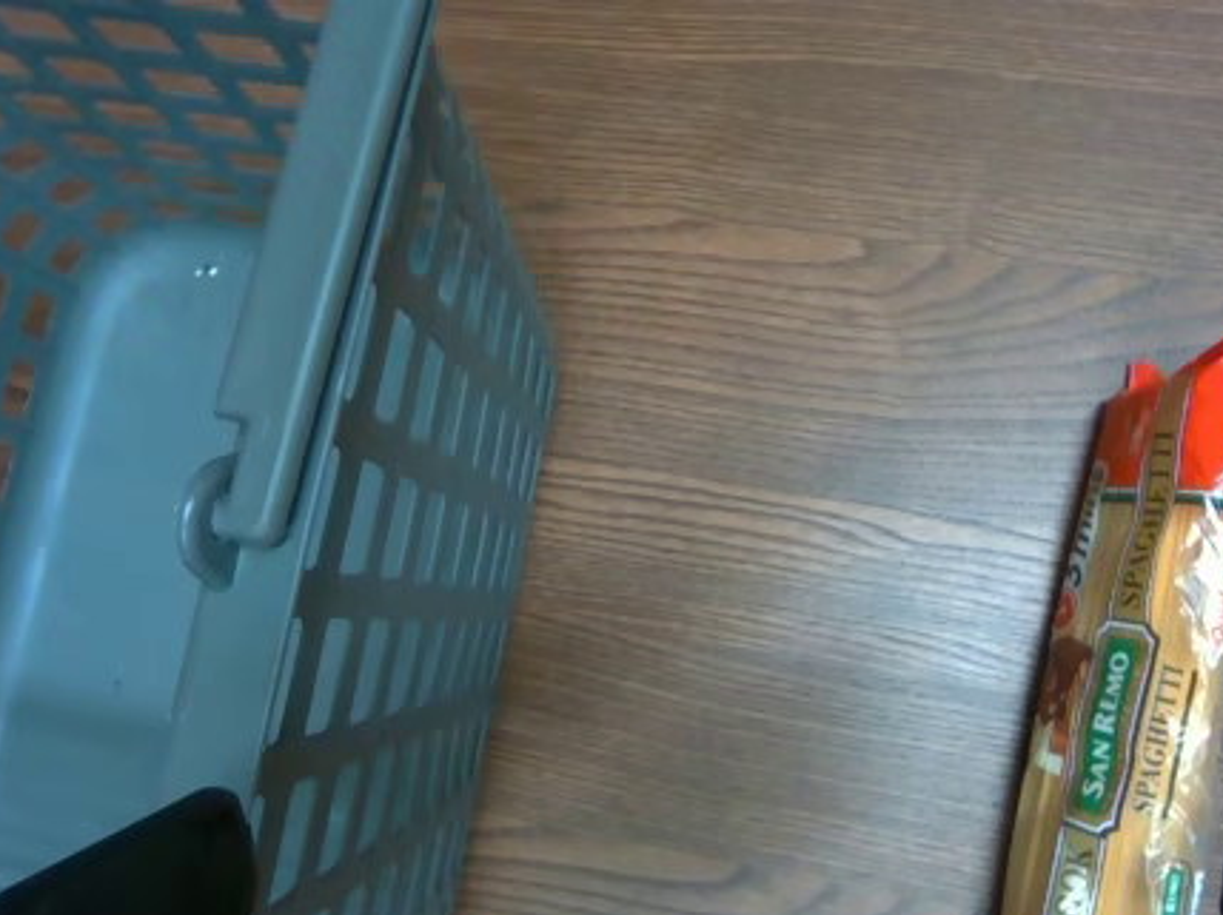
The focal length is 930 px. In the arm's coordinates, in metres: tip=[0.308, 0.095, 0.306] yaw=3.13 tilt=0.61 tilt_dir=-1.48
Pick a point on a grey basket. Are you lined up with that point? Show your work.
Grey basket: pixel (183, 369)
Going straight down, the gripper lands at: (773, 701)
Error right in the image ≈ -0.284 m
Error up in the image ≈ 0.155 m
Image right, in the arm's axes = (cos(yaw), sin(yaw)) = (cos(3.13), sin(3.13)) = (-1.000, 0.012)
Image up, in the arm's axes = (-sin(yaw), cos(yaw)) = (-0.012, -1.000)
Move = error right × image right + error up × image up = -0.284 × (-1.000, 0.012) + 0.155 × (-0.012, -1.000) = (0.282, -0.158) m
Goal = tip + move = (0.308, 0.095) + (0.282, -0.158) = (0.590, -0.063) m
Length of the move = √(0.282² + (-0.158)²) = 0.323 m
Lined up (within 0.02 m)? 0.323 ≥ 0.02, so no
